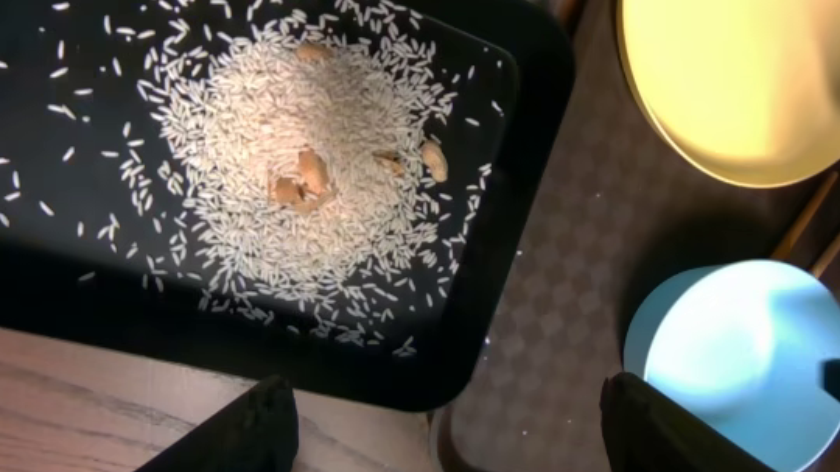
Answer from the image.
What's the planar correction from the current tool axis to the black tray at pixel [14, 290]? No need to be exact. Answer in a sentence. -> You'd move 18 centimeters to the left and 4 centimeters down.
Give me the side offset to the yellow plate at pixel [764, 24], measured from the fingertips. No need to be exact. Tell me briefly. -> 18 centimeters to the right.
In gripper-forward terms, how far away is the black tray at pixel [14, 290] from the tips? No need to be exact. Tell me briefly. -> 10 centimeters forward.
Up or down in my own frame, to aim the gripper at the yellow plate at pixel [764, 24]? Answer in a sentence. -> Move the gripper up.
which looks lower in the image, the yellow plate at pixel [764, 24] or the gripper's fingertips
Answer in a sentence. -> The gripper's fingertips are lower in the image.
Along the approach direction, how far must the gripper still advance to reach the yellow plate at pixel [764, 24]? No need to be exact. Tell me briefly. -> The yellow plate at pixel [764, 24]: 24 centimeters.
